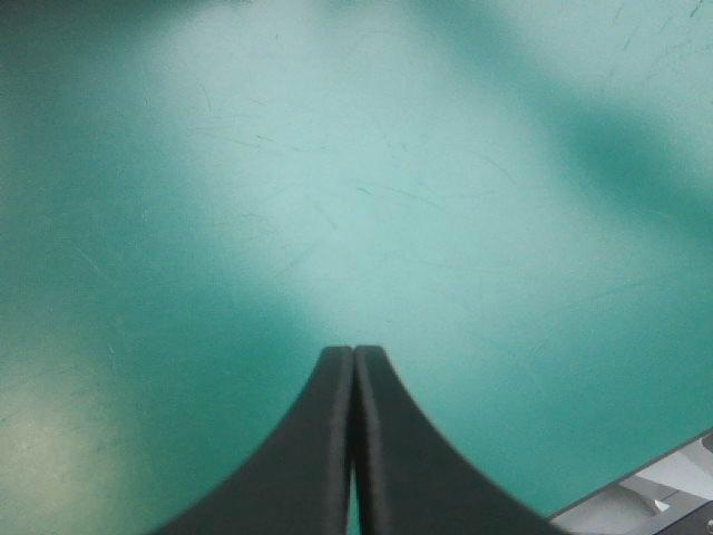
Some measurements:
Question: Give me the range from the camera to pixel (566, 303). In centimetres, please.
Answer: About 31 cm from the camera.

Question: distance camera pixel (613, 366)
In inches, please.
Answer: Close to 12 in.

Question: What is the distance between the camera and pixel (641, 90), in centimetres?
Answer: 33 cm from the camera.

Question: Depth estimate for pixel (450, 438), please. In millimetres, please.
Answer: Looks like 291 mm.

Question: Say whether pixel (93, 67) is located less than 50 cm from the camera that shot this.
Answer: yes

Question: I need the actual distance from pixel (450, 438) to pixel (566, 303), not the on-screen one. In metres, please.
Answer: Just about 0.10 m.

